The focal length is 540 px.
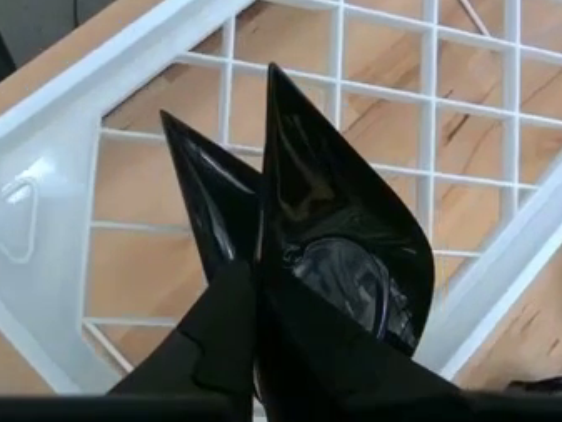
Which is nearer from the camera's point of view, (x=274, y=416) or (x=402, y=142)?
(x=274, y=416)

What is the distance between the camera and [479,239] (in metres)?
0.382

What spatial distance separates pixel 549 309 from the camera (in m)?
0.406

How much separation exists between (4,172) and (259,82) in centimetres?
20.9

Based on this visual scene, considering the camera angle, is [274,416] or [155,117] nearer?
[274,416]

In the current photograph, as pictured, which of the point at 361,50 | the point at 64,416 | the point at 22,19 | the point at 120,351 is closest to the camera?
the point at 64,416

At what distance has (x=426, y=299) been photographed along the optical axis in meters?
0.131

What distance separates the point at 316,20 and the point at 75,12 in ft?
2.801

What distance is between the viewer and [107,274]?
27.5 centimetres

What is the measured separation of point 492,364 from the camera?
0.382 meters

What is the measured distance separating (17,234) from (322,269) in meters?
0.076

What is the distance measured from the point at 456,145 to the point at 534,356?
0.508 feet

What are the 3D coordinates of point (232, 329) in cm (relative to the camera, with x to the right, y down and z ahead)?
(-0.7, 1.6, 7.5)

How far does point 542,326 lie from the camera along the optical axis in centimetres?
40.3

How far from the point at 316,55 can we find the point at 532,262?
0.193 metres

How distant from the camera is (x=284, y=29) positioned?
326 mm

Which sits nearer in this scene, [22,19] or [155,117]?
[155,117]

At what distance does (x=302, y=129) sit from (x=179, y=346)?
0.221 ft

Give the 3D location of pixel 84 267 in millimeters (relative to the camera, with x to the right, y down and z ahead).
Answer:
(-52, 15, 137)

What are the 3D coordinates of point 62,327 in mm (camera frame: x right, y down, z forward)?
(-55, 29, 130)

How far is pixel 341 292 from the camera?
0.125 meters

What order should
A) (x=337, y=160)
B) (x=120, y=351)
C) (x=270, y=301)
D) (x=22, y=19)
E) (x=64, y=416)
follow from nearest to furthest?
(x=64, y=416) → (x=270, y=301) → (x=337, y=160) → (x=120, y=351) → (x=22, y=19)

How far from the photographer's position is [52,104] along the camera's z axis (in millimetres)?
126
